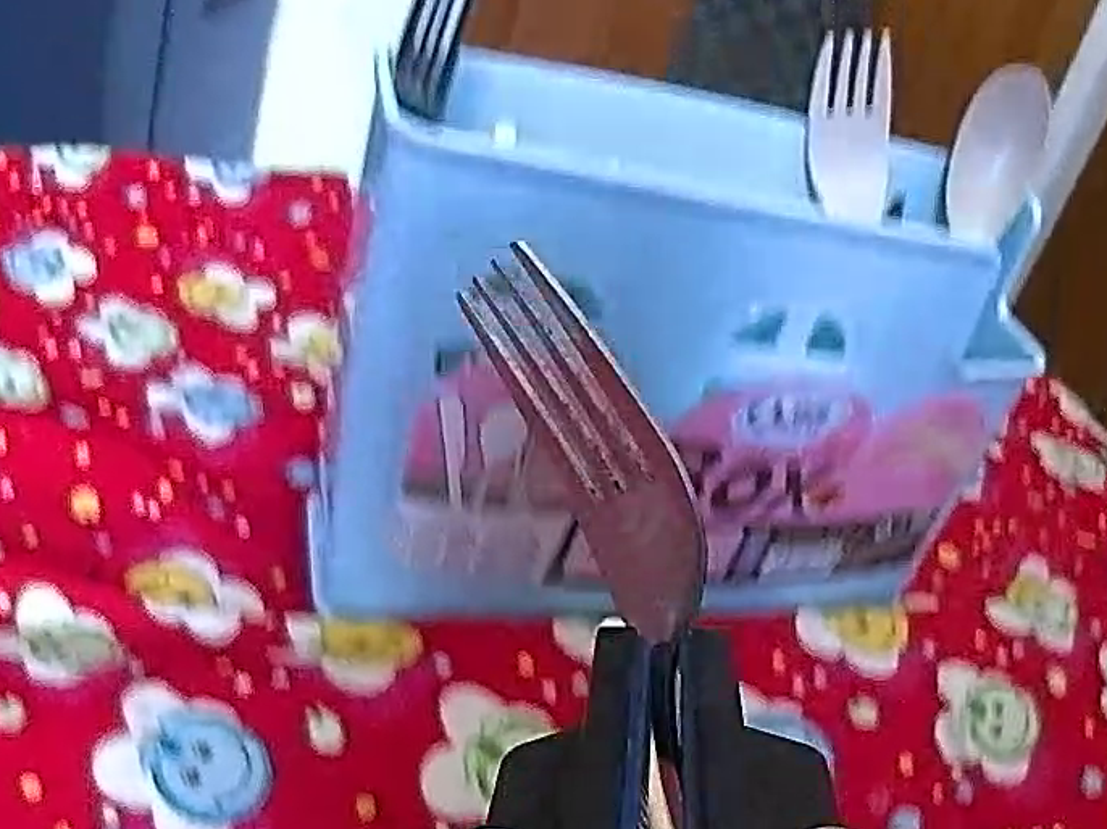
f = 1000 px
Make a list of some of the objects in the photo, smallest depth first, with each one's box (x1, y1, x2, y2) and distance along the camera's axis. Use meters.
1. light blue plastic box: [310, 52, 1044, 619]; 0.241 m
2. white plastic spoon: [944, 65, 1052, 245]; 0.283 m

